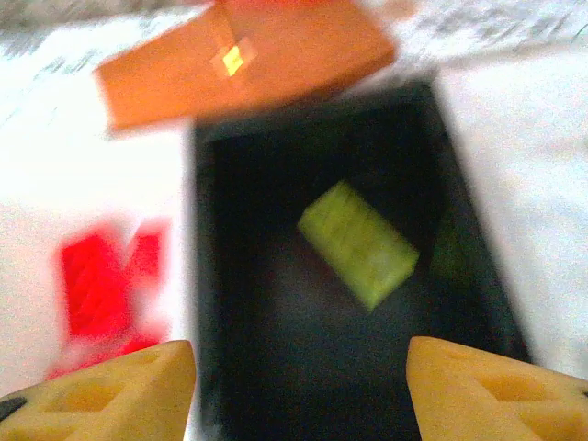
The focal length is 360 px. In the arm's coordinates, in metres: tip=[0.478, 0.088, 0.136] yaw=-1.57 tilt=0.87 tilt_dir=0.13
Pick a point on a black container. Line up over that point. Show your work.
Black container: pixel (299, 365)
Spot straight below the gripper: (329, 369)
Offset right in the picture ≈ -0.017 m
Offset up in the picture ≈ 0.003 m
Picture right, in the arm's axes = (cos(yaw), sin(yaw)) = (cos(-1.57), sin(-1.57)) = (0.001, -1.000)
Picture up, in the arm's axes = (-sin(yaw), cos(yaw)) = (1.000, 0.001)
Move = offset right × picture right + offset up × picture up = -0.017 × (0.001, -1.000) + 0.003 × (1.000, 0.001) = (0.003, 0.017) m
Goal = tip + move = (0.478, 0.088) + (0.003, 0.017) = (0.481, 0.105) m
Length of the move = √(0.003² + 0.017²) = 0.017 m
Lined up already (within 0.02 m)? 0.017 < 0.02, so yes
